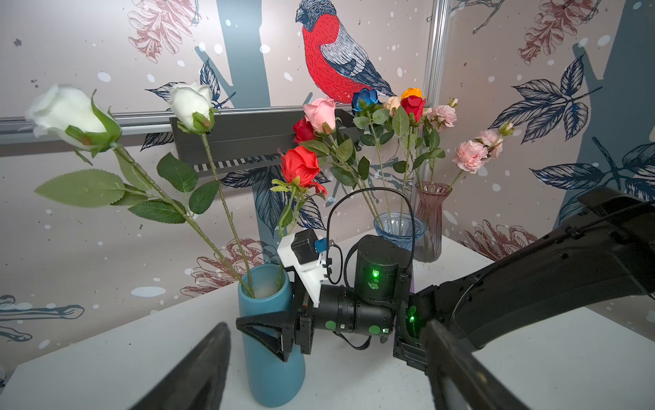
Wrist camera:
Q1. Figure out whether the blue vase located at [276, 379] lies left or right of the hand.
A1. Left

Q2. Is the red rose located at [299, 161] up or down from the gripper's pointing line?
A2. Down

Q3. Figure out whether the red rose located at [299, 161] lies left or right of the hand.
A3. Left

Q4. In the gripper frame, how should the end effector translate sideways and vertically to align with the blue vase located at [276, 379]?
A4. 3.0 inches to the left, then 12.3 inches down

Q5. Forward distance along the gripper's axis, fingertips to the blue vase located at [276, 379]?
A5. Roughly 5.8 inches

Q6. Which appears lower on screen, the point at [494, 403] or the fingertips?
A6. The point at [494, 403]

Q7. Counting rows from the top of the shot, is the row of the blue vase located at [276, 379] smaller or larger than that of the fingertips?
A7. Larger

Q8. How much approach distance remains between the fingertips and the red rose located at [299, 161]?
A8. Roughly 12.0 inches

